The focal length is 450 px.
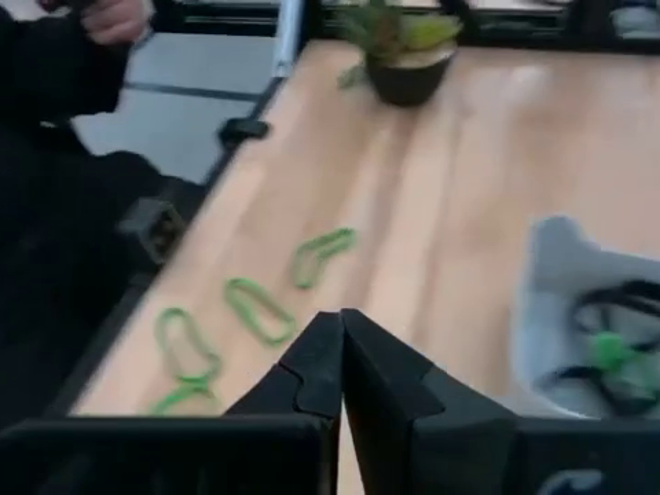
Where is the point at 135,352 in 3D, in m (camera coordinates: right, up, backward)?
(-0.153, -0.083, -0.337)

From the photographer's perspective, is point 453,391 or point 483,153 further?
point 483,153

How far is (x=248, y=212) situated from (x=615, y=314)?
1.018ft

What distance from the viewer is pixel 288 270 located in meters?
0.381

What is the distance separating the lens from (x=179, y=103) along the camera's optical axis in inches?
81.21

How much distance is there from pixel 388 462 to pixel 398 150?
17.03 inches

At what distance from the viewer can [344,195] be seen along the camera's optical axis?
0.435m

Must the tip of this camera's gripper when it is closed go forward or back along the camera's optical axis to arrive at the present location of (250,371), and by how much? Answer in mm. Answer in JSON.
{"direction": "forward", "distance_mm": 214}

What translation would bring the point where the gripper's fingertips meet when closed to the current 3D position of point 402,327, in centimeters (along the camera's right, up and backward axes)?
(5.2, -4.2, -23.2)

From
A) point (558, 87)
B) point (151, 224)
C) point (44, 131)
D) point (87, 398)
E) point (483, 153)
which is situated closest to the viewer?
point (87, 398)

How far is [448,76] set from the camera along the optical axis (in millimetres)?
557

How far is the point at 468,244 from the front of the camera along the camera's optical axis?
1.278 ft

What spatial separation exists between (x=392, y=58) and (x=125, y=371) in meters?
0.400

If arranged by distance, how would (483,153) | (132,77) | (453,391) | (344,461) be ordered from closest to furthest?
(453,391) < (344,461) < (483,153) < (132,77)

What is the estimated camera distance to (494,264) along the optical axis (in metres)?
0.375

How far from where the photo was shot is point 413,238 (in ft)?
1.300

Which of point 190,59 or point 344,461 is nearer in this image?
point 344,461

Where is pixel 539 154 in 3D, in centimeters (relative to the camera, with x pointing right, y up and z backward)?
(20.7, 9.2, -45.7)

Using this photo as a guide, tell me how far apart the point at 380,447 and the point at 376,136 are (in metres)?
0.449

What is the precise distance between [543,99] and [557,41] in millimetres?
115

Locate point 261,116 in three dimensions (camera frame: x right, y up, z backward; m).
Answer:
(-0.083, 0.158, -0.530)

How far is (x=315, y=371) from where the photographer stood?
7.1cm

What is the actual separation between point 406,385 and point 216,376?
0.282 metres

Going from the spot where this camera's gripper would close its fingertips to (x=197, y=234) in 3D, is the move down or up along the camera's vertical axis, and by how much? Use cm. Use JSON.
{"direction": "up", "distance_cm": 3.1}

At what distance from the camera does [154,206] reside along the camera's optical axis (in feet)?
1.196

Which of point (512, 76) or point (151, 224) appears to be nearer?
point (151, 224)

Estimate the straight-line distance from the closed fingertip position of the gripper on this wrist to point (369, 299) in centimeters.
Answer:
25.2
